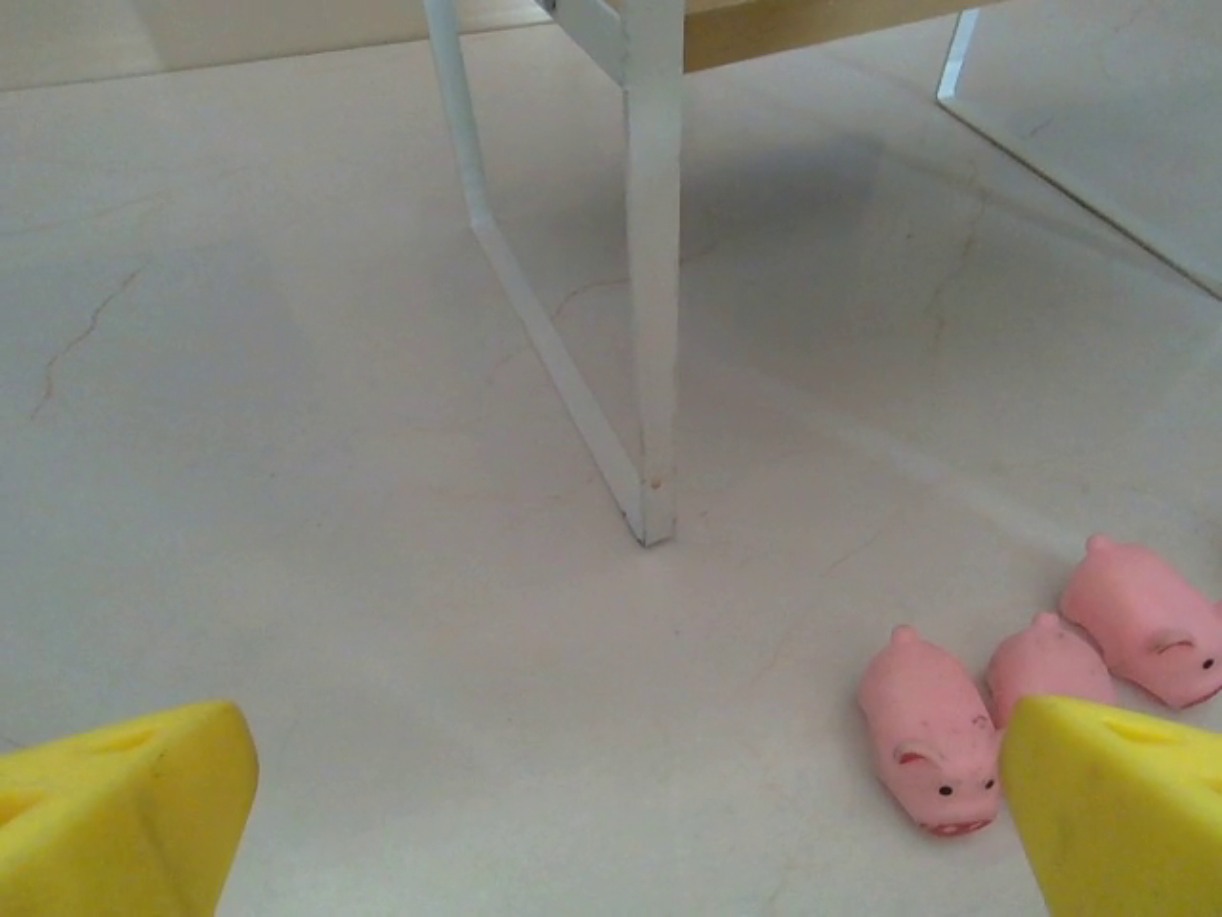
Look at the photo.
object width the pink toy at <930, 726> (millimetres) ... 29
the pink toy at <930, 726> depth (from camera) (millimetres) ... 187
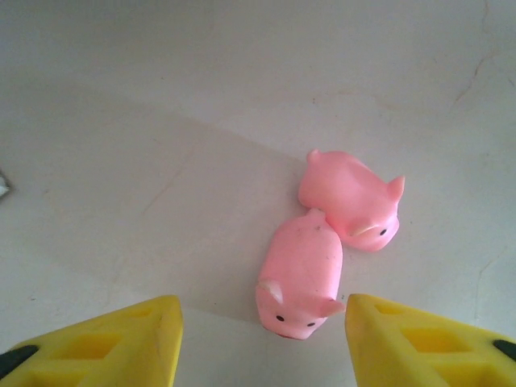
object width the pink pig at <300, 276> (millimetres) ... 30
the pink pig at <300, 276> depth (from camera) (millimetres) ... 113
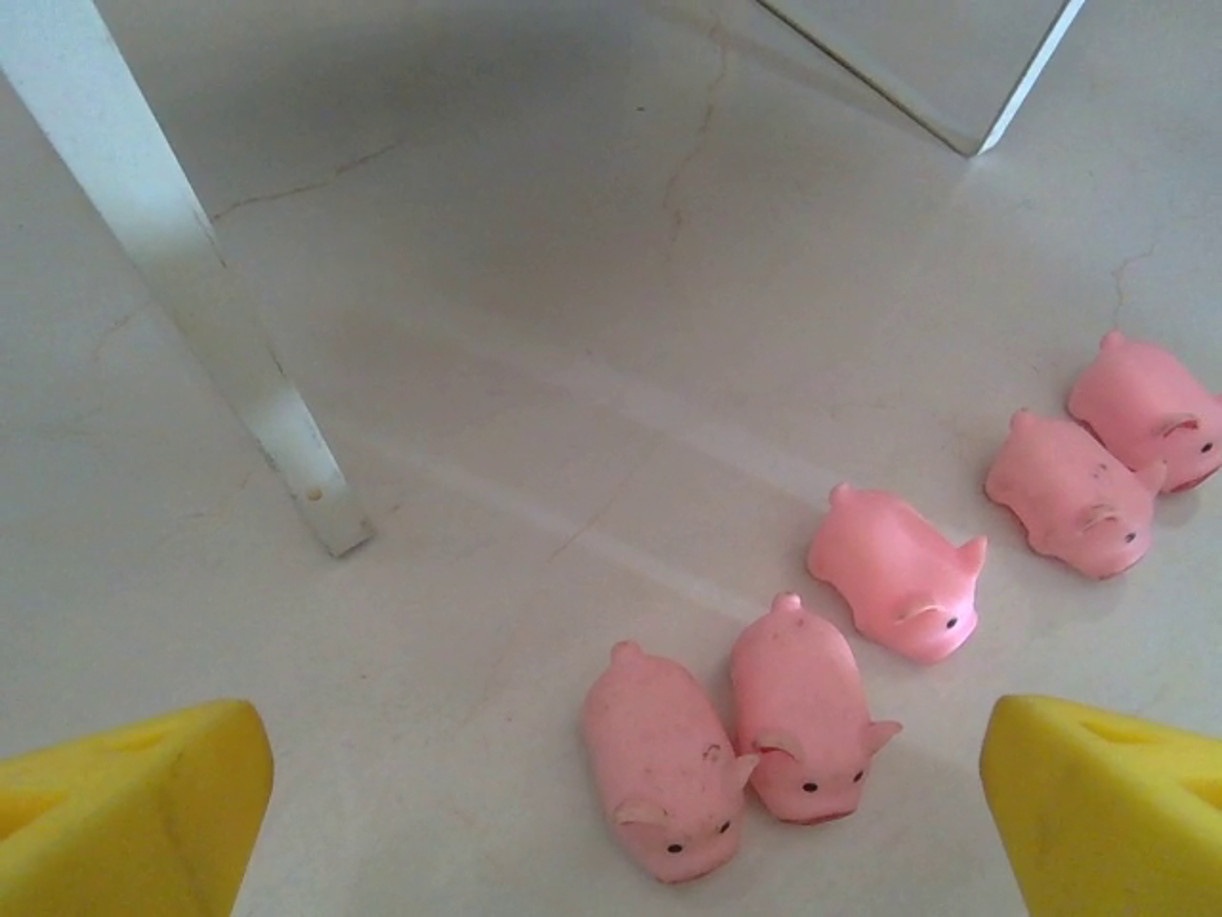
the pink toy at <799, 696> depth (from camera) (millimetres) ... 165
